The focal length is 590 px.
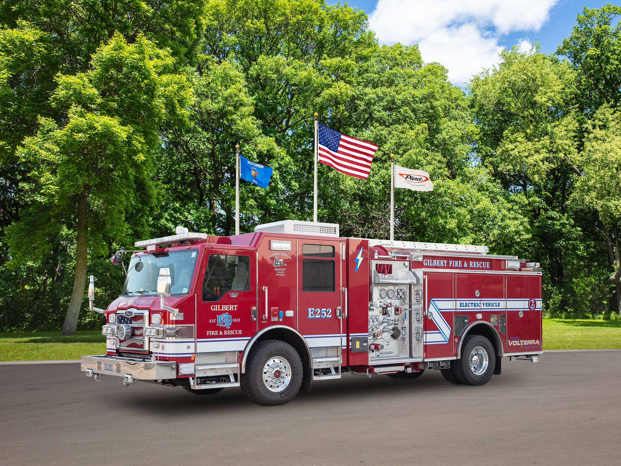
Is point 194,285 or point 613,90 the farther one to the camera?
point 613,90

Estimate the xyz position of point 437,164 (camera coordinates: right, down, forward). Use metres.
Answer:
(7.10, -3.83, 33.02)

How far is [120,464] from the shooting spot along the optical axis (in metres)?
6.68

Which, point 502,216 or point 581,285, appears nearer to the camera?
point 502,216

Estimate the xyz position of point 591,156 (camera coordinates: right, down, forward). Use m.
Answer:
(17.15, -4.65, 36.11)

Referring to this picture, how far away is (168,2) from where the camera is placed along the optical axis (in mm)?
27350

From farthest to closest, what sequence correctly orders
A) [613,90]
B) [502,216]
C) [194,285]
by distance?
[613,90] → [502,216] → [194,285]

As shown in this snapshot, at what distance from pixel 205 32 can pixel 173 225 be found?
1286 centimetres

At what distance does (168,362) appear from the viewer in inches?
356

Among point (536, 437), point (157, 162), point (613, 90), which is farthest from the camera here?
point (613, 90)

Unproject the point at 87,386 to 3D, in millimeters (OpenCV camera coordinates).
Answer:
(-4806, 3299, 12747)

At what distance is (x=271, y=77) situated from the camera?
33.2 m

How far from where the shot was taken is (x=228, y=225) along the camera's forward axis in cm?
3294

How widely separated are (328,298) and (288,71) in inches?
951

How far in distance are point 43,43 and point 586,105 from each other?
39972 millimetres

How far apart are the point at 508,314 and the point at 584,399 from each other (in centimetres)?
285

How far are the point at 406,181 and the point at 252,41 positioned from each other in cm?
2011

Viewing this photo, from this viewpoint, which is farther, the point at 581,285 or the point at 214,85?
the point at 581,285

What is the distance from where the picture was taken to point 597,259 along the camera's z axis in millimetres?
46822

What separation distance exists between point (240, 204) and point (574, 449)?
23.6 meters

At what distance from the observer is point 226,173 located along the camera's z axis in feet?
106

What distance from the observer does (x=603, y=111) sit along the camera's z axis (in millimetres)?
41230

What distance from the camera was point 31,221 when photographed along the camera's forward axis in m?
25.6
